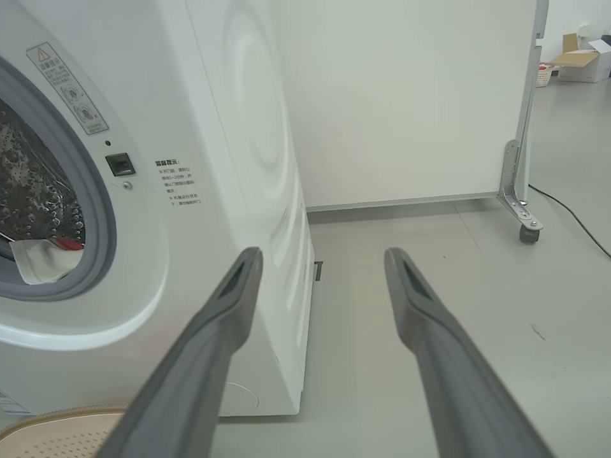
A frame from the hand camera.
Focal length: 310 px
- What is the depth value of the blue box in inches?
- I can't find the blue box in this picture.
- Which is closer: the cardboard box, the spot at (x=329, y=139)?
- The spot at (x=329, y=139) is nearer.
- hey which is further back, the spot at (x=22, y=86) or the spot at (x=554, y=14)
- Farther: the spot at (x=554, y=14)
